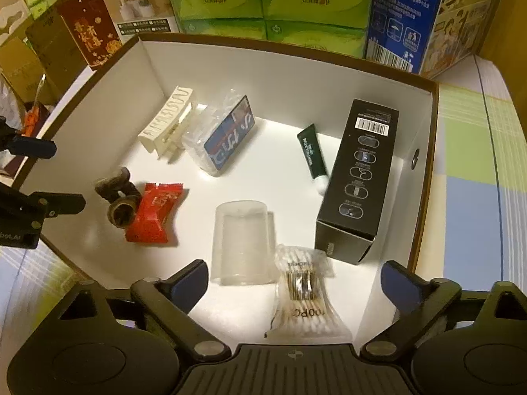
I'm about to grab the black carton. How wide is it (millimetres)?
Answer: 43 mm.
Quick one: the green tube or the black carton, which is farther out from the camera?
Answer: The green tube.
Tell me how long the black carton is, end to end. (in millimetres)
Answer: 143 mm.
how far is the black carton at (349, 217) from the green tube at (307, 137) in real life
(in millimetres)
Answer: 142 mm.
